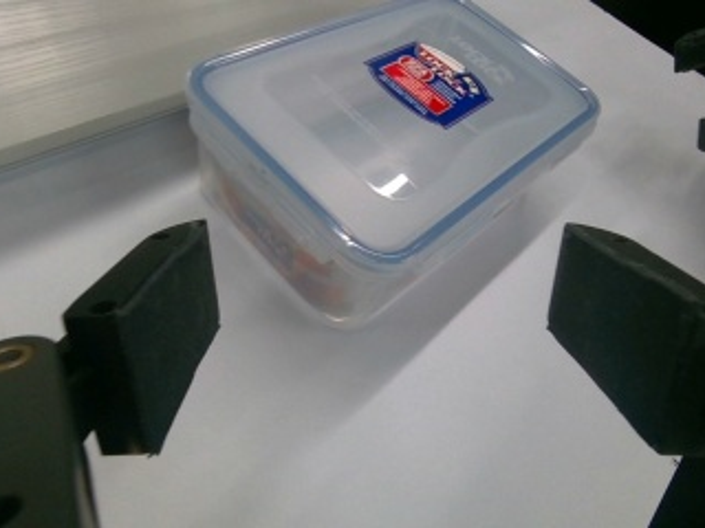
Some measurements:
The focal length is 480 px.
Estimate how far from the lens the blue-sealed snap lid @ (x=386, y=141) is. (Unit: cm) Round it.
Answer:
20 centimetres, roughly.
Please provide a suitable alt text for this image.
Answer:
A lidded clear plastic container sits on a pale surface in front of a dark two-fingered gripper.
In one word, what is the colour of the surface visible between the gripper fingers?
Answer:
White.
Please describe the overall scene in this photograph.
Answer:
A clear plastic food container with a blue-edged lid and a red and blue label rests on a pale, smooth surface. Two dark gripper fingers extend into view from the left and right. A light-coloured panel is visible behind the container at the upper left.
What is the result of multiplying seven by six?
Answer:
It is forty-two.
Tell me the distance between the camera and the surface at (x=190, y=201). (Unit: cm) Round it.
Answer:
Depth: 24 centimetres.
